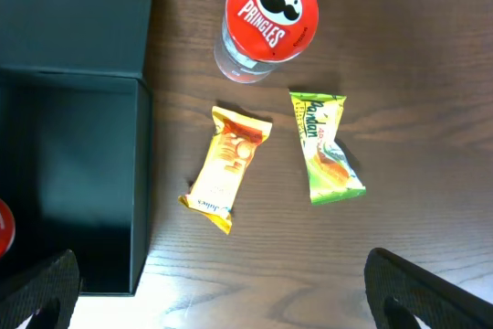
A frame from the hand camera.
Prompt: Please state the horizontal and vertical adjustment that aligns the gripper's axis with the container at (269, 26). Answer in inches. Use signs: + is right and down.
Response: [+1.5, -2.8]

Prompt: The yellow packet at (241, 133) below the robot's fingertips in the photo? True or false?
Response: false

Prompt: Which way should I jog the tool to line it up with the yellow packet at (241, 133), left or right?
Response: right

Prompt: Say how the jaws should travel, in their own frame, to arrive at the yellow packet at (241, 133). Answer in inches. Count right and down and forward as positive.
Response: [+0.9, +1.1, +8.4]

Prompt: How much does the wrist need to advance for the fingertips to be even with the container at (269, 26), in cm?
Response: 16.7

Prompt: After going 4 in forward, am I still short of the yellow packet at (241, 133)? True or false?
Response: true

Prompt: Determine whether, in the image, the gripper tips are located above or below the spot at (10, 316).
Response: above

